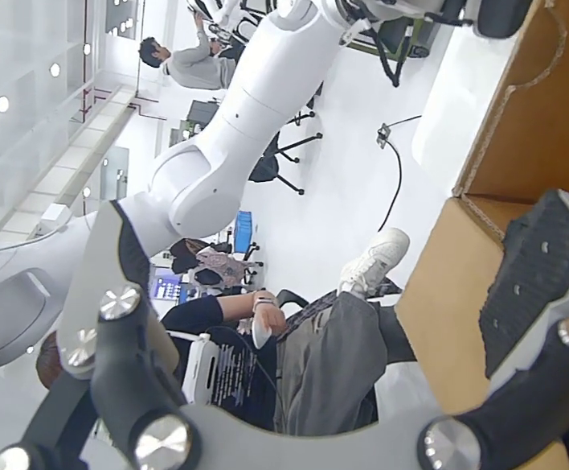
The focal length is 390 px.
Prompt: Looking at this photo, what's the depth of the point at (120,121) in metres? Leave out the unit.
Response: 5.55

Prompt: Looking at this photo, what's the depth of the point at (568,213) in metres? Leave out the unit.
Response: 0.08

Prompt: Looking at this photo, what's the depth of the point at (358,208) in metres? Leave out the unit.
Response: 2.24

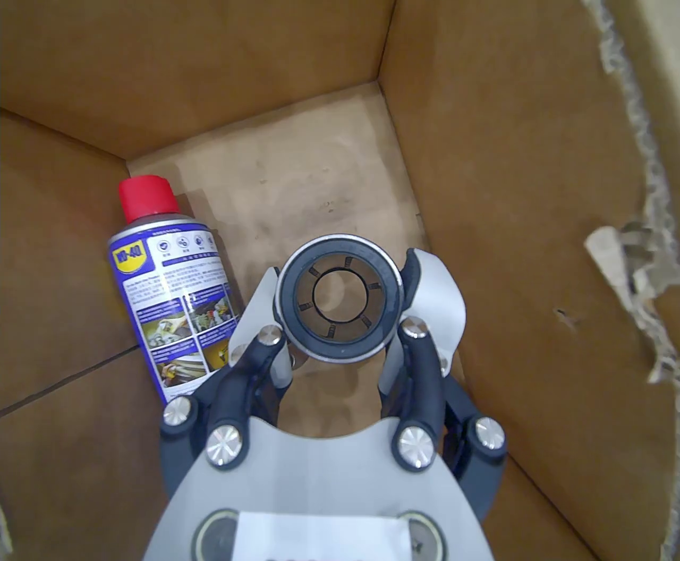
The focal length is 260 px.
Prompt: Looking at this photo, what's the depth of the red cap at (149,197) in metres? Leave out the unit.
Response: 0.16

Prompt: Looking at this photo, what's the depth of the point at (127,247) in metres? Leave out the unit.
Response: 0.14

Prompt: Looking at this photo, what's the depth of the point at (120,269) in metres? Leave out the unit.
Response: 0.14

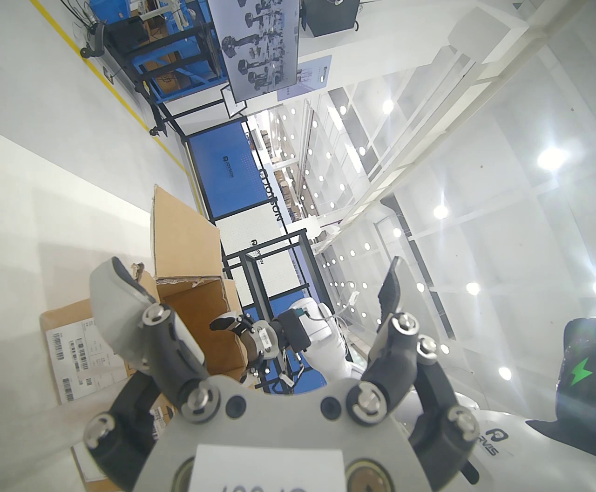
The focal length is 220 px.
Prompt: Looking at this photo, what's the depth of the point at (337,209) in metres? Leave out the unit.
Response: 5.78

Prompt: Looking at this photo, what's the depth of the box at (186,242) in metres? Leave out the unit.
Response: 0.36

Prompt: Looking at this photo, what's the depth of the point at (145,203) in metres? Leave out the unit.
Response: 1.91

